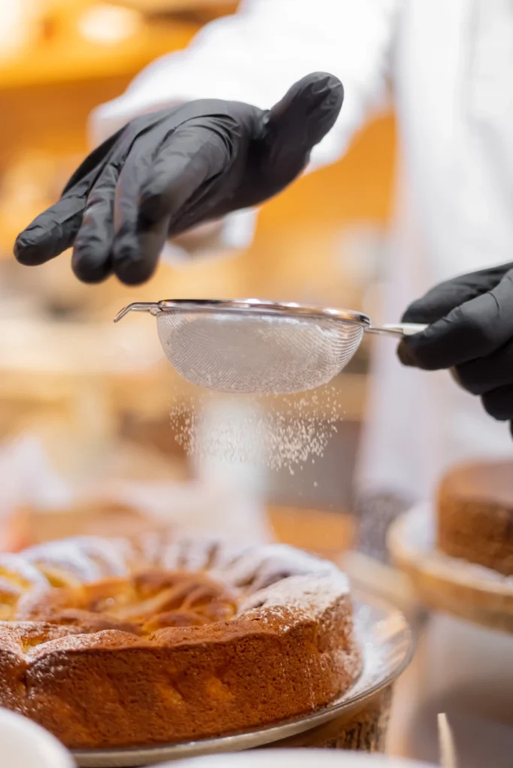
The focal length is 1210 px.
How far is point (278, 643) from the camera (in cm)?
59.7
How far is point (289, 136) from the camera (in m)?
0.642
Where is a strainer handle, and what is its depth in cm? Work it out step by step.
Position in the image: (397, 329)
Opposite edges: (366, 330), (426, 326)
Size in pixels = sqrt((426 - 366)^2 + (330 - 326)^2) = 60 px
Physical size ≈ 3.1 cm
Depth = focal length * physical size / size in pixels = 1210 * 3.1 / 60 = 62.5 cm
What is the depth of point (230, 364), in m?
0.585
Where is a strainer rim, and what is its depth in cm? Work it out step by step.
Position in the image: (252, 308)
Opposite edges: (125, 308), (370, 319)
Size in pixels = sqrt((370 - 125)^2 + (319 - 308)^2) = 245 px
Physical size ≈ 11.4 cm
Depth = focal length * physical size / size in pixels = 1210 * 11.4 / 245 = 56.3 cm
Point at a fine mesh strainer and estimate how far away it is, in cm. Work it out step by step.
Position in the image: (258, 343)
Opposite edges: (115, 322), (421, 328)
Size in pixels = sqrt((421 - 115)^2 + (328 - 322)^2) = 306 px
Physical size ≈ 14.8 cm
Depth = focal length * physical size / size in pixels = 1210 * 14.8 / 306 = 58.5 cm
